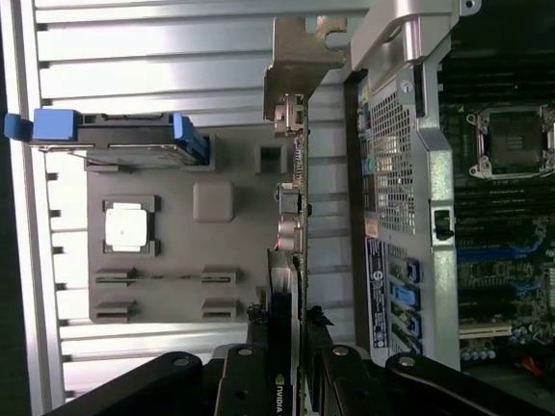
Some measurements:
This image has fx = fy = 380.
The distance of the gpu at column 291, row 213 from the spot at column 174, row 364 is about 7.3cm.
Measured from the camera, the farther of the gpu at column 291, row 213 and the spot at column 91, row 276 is the spot at column 91, row 276.
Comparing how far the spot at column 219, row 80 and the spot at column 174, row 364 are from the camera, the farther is the spot at column 219, row 80.
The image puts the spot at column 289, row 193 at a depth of 15.0cm.
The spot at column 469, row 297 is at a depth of 40.8cm.
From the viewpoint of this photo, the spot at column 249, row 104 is 41.1cm away.
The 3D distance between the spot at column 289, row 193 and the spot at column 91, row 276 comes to 32.8cm.
